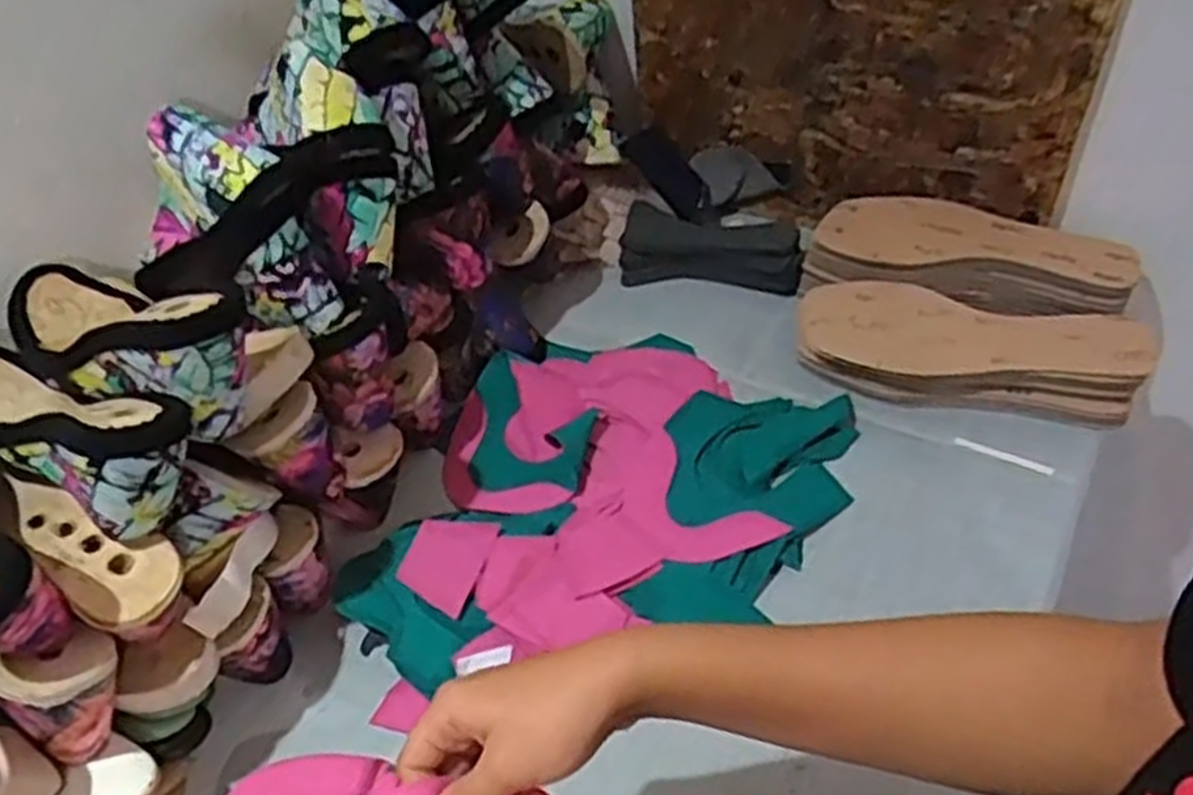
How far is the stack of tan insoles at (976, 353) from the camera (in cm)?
75.7
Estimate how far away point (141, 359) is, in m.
0.57
